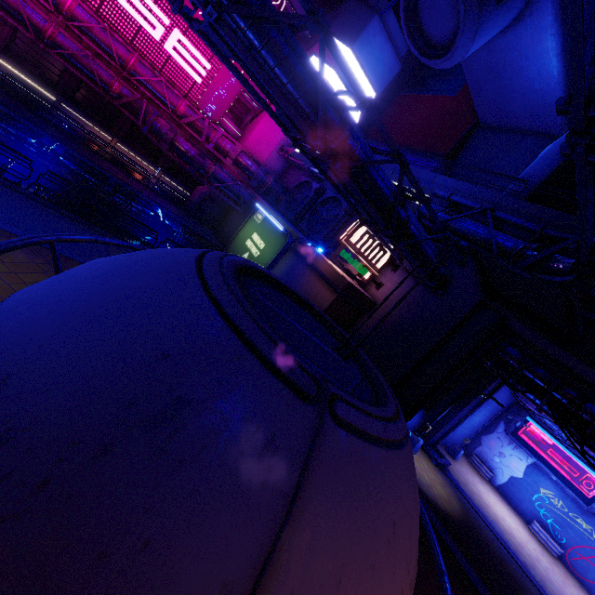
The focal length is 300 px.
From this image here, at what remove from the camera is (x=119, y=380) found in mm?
2439

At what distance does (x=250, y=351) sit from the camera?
2.91 m

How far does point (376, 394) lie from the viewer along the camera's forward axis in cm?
483

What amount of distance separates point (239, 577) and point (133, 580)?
69cm

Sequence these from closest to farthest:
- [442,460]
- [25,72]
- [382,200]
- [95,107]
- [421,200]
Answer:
[382,200], [421,200], [442,460], [25,72], [95,107]

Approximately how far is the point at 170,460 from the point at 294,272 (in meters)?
19.0

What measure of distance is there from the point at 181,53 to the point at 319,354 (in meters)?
36.7

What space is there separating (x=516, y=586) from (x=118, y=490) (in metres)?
21.6

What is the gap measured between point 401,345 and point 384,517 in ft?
48.3

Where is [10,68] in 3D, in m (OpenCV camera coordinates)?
(-24.64, -19.69, 25.56)

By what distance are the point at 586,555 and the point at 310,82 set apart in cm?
3656

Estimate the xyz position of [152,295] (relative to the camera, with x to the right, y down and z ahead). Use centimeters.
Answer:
(-153, -2, 314)

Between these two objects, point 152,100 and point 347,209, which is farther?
point 152,100

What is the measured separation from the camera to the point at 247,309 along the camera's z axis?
3.41 m

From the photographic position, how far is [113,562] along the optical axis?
1.92 meters

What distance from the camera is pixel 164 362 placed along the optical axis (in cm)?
259

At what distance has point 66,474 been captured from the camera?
2.06 m

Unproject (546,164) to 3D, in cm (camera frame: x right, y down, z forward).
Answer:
(1404, -753, 1680)

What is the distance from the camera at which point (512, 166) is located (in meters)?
24.4

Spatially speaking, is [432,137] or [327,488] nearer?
[327,488]

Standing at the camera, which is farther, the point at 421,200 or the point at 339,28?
the point at 339,28

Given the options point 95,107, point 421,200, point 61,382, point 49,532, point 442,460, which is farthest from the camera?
point 95,107

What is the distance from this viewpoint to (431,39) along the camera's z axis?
18656 millimetres
